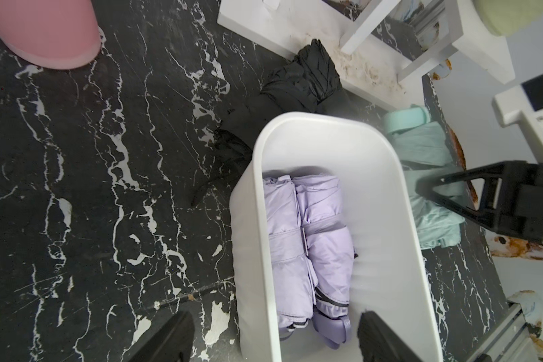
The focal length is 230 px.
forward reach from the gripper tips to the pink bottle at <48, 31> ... 17.5 centimeters
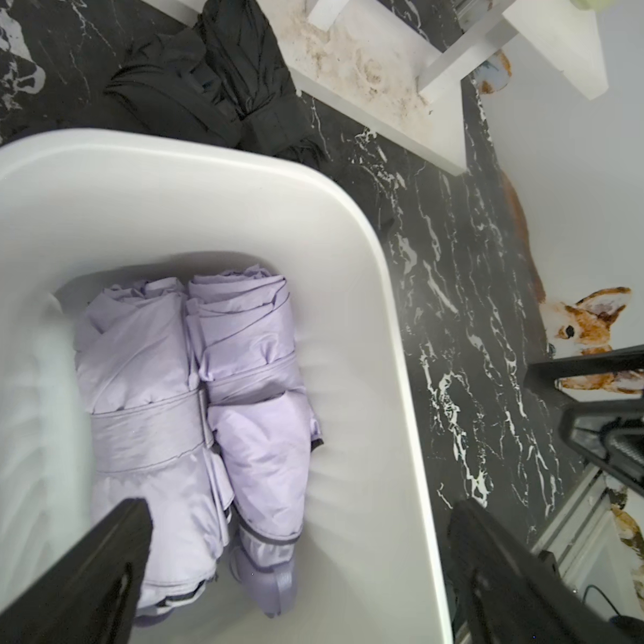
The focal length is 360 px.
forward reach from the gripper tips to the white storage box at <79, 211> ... 7.5 centimeters
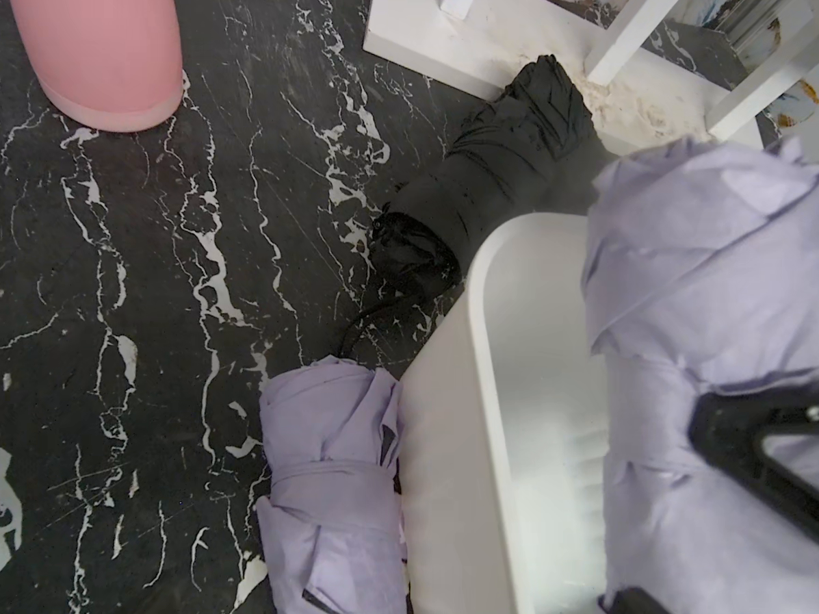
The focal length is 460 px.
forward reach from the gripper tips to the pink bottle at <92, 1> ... 20.9 centimeters
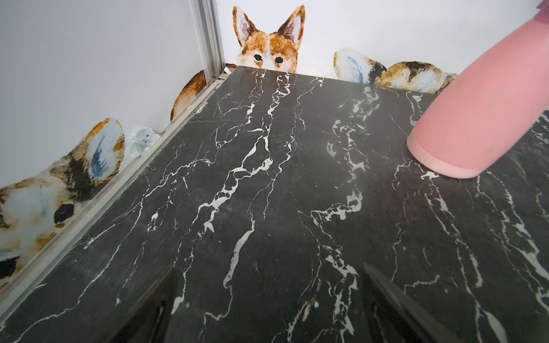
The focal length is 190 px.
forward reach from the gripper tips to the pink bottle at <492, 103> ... 11.3 centimeters
